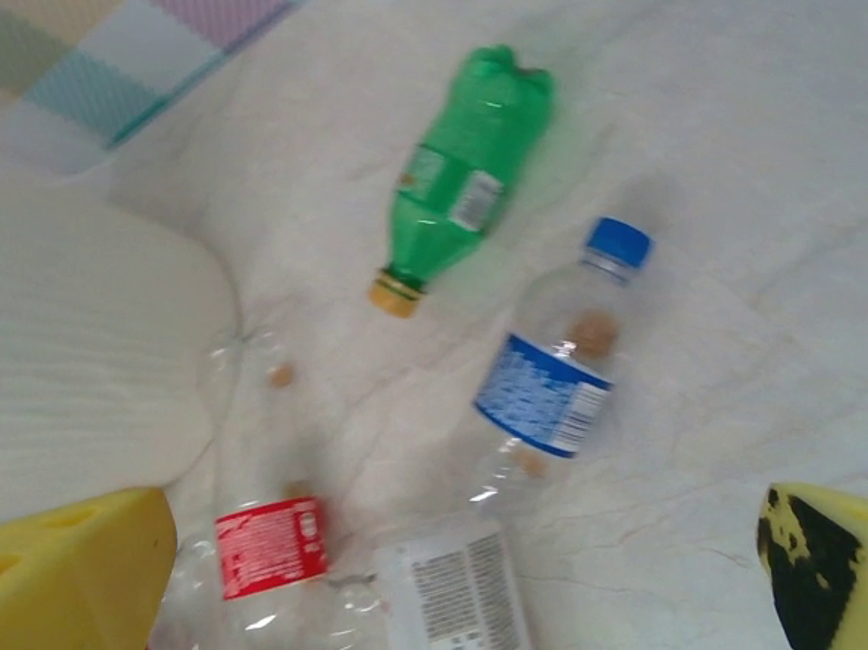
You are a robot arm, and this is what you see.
do the fingertips undershoot the green bottle at (457, 182) when the gripper goes 60 cm forward? Answer in JSON.
Answer:
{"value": false}
To reach the blue cap at (613, 237) in this image, which way should the blue-capped bottle at (543, 394) go vertically? Answer in JSON.
Answer:
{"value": "up"}
vertically in the picture, does the green bottle at (457, 182) go down or up to reach the blue-capped bottle at (543, 394)? Answer in JSON.
Answer:
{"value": "down"}
If the robot picked up the blue cap at (613, 237), would it need to carry it left or right to reach the green bottle at (457, 182)? Answer in JSON.
Answer:
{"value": "left"}
Should the gripper move right or left so that it ends up farther from the blue-capped bottle at (543, 394)? Answer in JSON.
Answer:
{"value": "left"}
